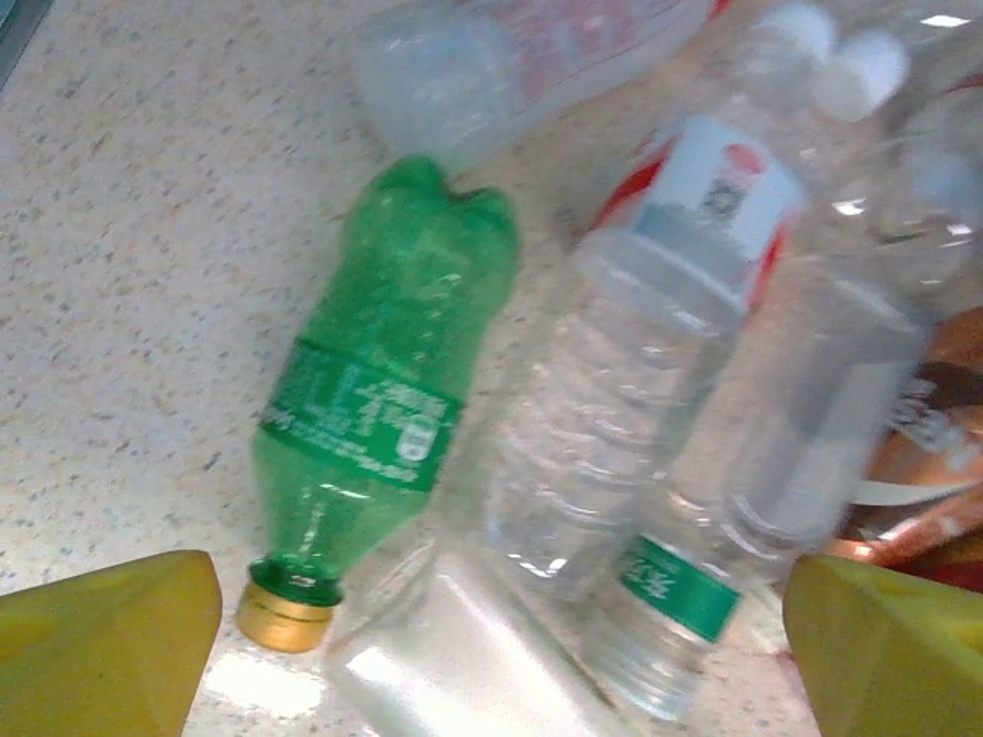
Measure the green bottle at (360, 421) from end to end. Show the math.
True size ≈ 15.4 cm
Edges: (264, 645), (457, 195)
Apparent size = √((457 - 264)² + (645 - 195)²) = 490 px
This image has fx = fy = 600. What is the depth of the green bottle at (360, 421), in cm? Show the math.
Depth = focal length · true size / apparent size = 600 · 15.4 / 490 = 18.9 cm
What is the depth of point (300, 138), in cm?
23.5
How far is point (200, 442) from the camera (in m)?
0.23
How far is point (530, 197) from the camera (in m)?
0.24
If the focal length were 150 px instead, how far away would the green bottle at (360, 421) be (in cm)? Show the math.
Depth = focal length · true size / apparent size = 150 · 15.4 / 490 = 4.7 cm
